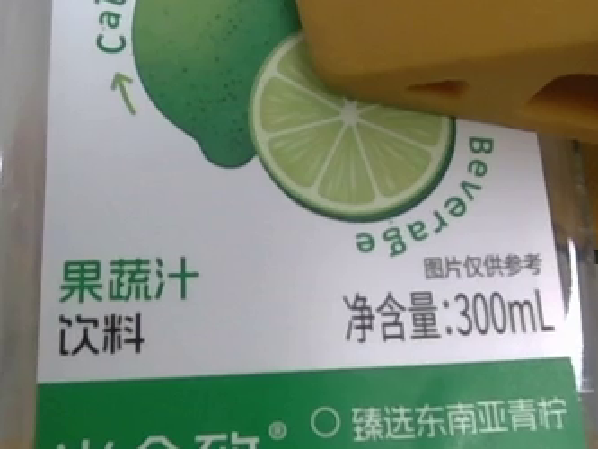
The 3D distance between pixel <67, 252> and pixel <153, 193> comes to 1.0 cm.
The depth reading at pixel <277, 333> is 6.8 cm.
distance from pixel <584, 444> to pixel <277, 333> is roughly 3.2 cm
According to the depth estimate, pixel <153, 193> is 7.0 cm from the camera.
